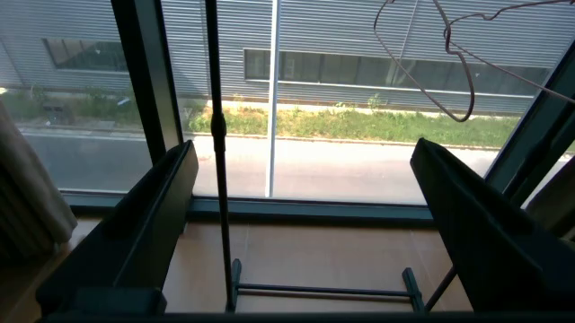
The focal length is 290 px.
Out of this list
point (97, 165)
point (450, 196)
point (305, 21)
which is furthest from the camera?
point (97, 165)

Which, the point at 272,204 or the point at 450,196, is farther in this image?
the point at 272,204

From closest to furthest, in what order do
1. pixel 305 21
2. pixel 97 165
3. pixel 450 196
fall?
pixel 450 196 → pixel 305 21 → pixel 97 165

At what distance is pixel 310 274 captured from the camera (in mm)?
1257

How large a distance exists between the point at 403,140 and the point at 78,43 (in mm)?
1428

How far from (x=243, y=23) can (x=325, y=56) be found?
1.093ft

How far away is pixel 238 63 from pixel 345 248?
95.3 centimetres

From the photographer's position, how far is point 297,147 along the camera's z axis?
1.435 meters

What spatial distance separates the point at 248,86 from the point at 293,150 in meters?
0.386

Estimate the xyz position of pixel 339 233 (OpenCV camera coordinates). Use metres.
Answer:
(0.268, 0.355, 1.446)

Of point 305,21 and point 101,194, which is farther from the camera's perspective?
point 101,194

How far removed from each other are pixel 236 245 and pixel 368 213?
69.5 cm

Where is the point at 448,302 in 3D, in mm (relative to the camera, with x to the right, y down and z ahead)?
(676, 582, 1197)

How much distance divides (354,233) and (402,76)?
0.760m

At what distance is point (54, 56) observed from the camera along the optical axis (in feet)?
3.745

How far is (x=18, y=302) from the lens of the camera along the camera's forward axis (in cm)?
109.6

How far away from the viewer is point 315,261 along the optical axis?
1.312 m

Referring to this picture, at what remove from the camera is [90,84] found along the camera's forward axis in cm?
122.1

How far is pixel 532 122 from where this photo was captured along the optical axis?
4.111 ft

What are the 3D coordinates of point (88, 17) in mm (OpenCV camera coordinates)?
(-704, -519, 1046)

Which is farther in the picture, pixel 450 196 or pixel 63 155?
pixel 63 155

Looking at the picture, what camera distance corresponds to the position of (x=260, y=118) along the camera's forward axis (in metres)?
1.325

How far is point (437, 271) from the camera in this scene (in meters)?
1.310
